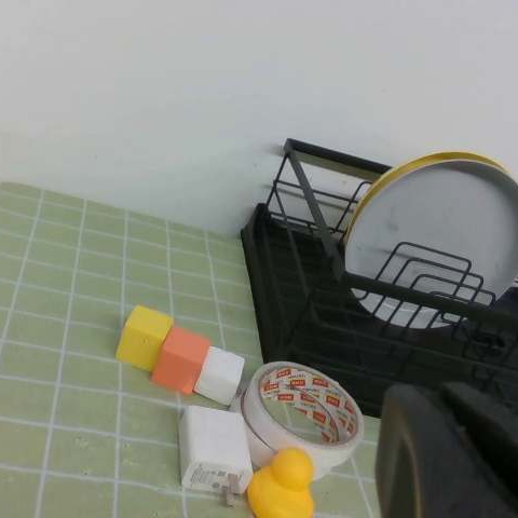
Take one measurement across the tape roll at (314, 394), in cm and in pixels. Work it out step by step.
Real span ≈ 9.2 cm
Edge pixels: (249, 382), (340, 463)
Apparent span = √((340 − 249)² + (463 − 382)²) = 122 px
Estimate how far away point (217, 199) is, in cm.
81.7
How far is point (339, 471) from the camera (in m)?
0.522
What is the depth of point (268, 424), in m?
0.496
